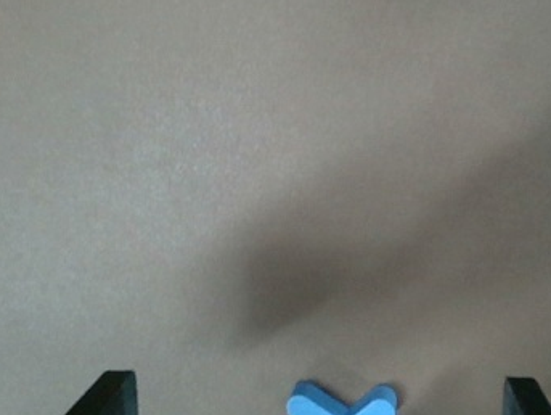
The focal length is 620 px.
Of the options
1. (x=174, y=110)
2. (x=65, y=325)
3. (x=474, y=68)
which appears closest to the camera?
(x=474, y=68)

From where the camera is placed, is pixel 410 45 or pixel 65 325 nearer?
pixel 410 45

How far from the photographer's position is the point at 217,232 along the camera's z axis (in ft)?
0.61

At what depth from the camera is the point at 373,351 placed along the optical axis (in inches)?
7.29

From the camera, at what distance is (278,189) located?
180mm

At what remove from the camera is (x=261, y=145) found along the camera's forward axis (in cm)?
17.8

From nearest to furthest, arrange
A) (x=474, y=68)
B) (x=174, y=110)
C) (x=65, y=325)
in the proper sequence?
(x=474, y=68), (x=174, y=110), (x=65, y=325)

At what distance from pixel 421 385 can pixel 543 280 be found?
48 millimetres

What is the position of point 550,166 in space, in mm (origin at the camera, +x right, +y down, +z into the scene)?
(75, -11, 162)

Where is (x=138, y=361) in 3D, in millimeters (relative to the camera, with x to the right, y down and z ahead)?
(-41, 47, 202)

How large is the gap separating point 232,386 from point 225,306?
2.6 centimetres

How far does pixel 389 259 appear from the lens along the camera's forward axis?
0.583 feet

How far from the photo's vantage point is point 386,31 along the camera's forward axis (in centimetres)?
16.3

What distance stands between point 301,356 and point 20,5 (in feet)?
0.42

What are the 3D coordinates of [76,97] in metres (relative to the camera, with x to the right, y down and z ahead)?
(-0.056, -0.032, 0.186)

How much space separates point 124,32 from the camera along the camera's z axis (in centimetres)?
17.8

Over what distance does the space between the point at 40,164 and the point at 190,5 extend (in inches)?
2.57

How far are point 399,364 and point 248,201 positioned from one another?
0.07 m

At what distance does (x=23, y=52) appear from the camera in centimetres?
18.6

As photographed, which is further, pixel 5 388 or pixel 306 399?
pixel 5 388

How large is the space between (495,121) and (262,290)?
83 mm

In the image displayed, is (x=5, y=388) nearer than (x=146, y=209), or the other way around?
(x=146, y=209)

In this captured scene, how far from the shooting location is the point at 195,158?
0.599 feet
